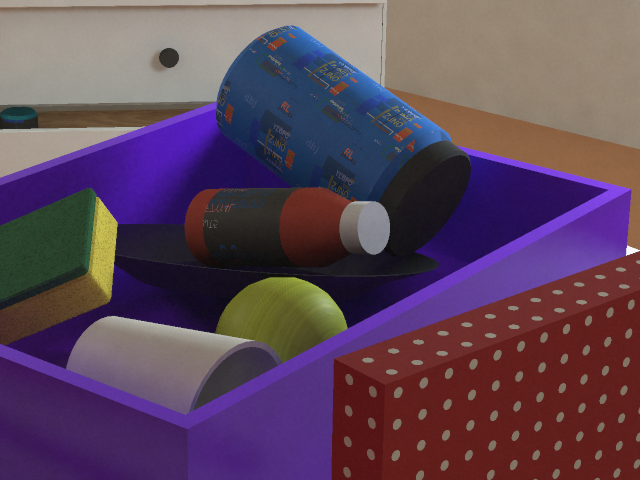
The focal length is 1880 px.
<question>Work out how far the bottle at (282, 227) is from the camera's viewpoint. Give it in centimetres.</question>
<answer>107.4 centimeters</answer>
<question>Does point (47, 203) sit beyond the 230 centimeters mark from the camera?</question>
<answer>no</answer>
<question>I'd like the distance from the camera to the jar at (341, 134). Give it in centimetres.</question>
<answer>110.7 centimeters</answer>
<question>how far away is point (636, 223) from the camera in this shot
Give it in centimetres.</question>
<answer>349.4 centimeters</answer>
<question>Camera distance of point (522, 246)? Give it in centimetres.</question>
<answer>103.0 centimeters</answer>
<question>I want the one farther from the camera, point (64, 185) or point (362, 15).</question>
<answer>point (362, 15)</answer>
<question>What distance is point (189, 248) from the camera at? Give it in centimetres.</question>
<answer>112.6 centimeters</answer>
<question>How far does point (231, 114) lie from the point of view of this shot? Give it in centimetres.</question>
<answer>114.8 centimeters</answer>
